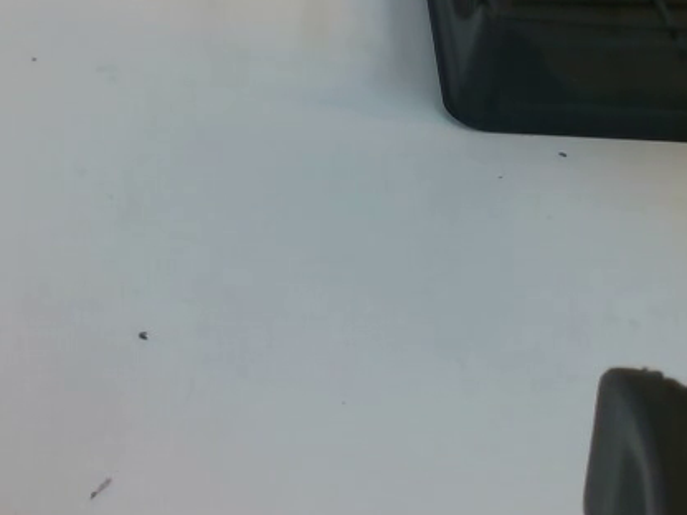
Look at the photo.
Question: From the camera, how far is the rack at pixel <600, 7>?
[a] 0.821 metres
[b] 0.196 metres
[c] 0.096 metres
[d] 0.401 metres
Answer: [d]

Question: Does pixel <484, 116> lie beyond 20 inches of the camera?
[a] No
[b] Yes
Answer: [a]

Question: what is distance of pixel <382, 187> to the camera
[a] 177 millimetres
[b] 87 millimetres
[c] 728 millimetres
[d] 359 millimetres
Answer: [d]

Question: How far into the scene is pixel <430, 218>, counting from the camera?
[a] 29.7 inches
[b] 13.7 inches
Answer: [b]

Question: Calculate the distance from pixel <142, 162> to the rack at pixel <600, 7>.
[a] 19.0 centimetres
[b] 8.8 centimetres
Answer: [a]

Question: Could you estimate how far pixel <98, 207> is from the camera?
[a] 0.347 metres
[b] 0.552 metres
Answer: [a]

